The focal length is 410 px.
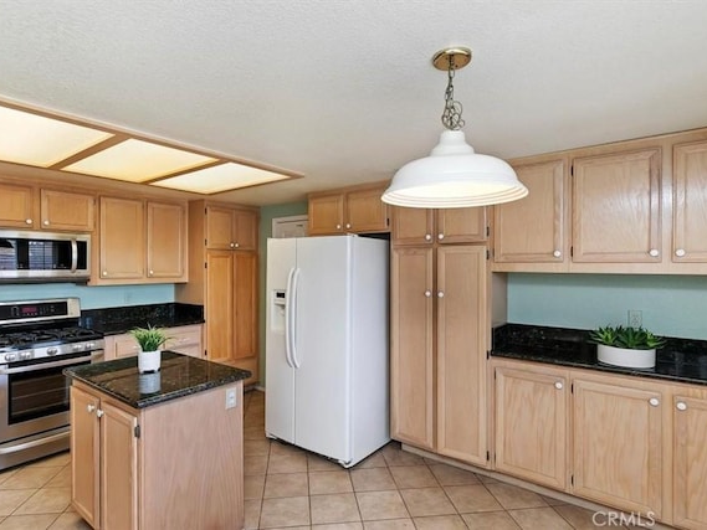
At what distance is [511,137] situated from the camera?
228 centimetres

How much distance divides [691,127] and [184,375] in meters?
2.99

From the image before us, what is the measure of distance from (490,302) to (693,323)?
1.20 metres

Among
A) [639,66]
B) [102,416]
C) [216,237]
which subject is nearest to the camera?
[639,66]

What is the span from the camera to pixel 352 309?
303 centimetres

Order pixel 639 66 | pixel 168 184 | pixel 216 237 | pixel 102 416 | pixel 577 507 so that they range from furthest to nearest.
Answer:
1. pixel 216 237
2. pixel 168 184
3. pixel 577 507
4. pixel 102 416
5. pixel 639 66

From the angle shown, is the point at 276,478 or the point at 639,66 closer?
the point at 639,66

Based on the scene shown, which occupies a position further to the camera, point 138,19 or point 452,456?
point 452,456

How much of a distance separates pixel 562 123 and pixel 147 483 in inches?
104

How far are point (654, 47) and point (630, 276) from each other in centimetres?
181

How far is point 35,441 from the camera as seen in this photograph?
2.98 meters

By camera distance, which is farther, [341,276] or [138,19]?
[341,276]

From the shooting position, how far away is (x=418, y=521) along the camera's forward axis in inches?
94.3

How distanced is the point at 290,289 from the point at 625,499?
8.25ft

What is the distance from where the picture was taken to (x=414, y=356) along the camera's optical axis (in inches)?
124

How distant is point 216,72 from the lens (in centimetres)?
150

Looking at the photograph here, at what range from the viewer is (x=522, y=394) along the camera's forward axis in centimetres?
268

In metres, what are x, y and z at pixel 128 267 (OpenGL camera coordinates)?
(-2.14, -0.02, -3.80)

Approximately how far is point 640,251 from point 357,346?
190 cm

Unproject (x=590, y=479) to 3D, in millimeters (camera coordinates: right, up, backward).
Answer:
(1409, -1278, -2442)

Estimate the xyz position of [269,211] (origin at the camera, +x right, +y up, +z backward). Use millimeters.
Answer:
(-991, 624, -4712)

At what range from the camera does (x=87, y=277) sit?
11.6 feet

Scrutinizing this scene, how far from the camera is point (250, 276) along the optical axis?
467cm
